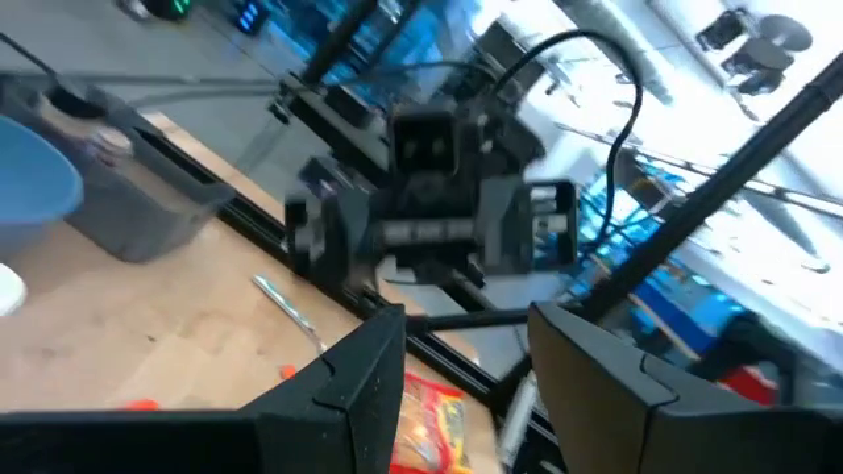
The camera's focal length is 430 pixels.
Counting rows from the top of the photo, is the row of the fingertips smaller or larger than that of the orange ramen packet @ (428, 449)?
The row number is smaller for the fingertips.
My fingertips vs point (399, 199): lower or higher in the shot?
In the shot, the fingertips appear lower than point (399, 199).
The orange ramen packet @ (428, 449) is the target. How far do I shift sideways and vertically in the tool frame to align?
It's 7 mm to the left and 326 mm down in the gripper's frame.
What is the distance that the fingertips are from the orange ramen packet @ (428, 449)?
About 424 mm straight-line.
